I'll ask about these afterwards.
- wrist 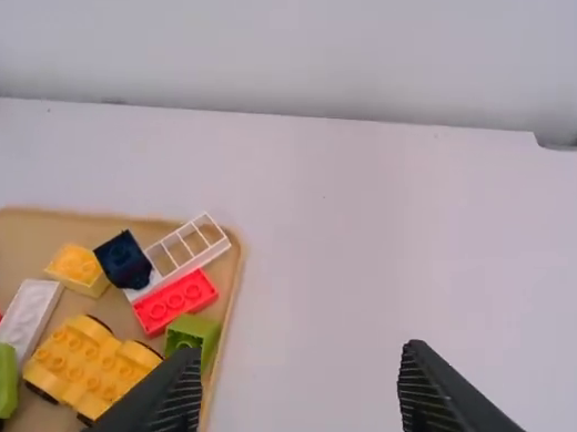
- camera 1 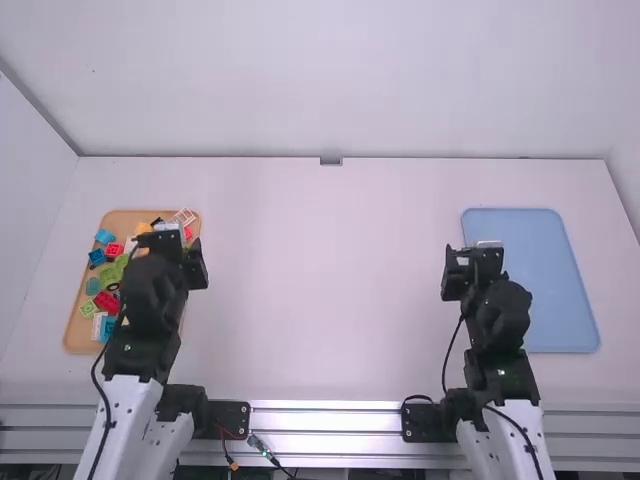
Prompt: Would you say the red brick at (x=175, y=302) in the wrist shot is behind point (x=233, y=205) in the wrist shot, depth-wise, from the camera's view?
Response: no

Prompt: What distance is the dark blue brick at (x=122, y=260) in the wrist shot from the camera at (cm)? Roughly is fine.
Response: 34 cm

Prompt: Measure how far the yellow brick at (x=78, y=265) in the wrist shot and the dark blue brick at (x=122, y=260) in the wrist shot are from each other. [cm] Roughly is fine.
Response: 6 cm

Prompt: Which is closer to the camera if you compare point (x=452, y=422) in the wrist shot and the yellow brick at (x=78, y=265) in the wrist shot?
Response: point (x=452, y=422) in the wrist shot

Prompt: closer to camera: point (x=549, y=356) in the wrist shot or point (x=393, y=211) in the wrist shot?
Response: point (x=549, y=356) in the wrist shot

